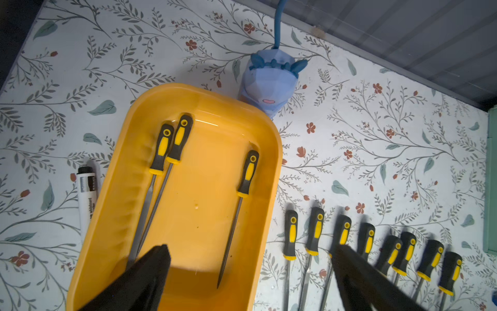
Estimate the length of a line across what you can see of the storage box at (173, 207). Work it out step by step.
True span ≈ 16.4 cm
Edge pixels: (100, 192), (269, 227)
Span in pixels = √((269 − 100)² + (227 − 192)²) = 173 px
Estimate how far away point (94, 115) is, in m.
0.223
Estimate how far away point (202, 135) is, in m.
0.243
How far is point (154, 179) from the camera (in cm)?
22.1
